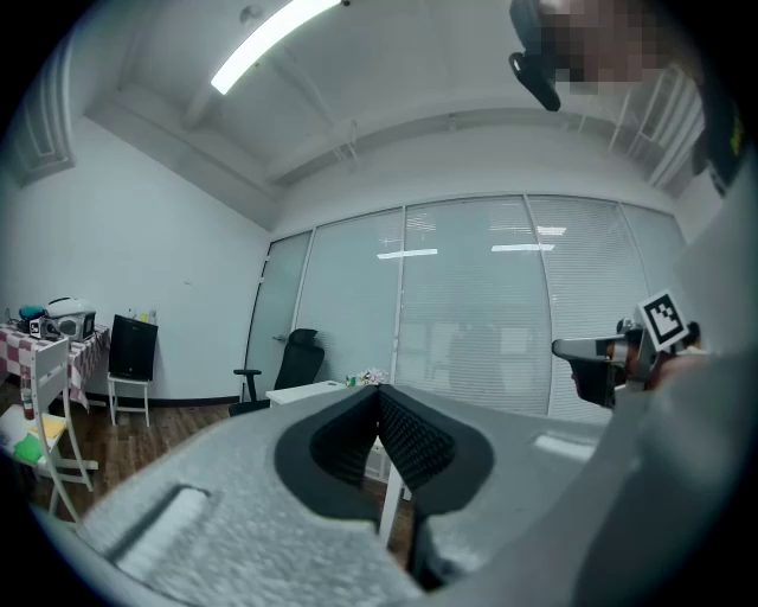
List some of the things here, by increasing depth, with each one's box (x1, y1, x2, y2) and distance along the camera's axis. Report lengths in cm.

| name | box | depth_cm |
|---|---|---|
| white flower bouquet | [346, 369, 388, 386] | 104.6 |
| black office chair | [229, 328, 325, 416] | 145.2 |

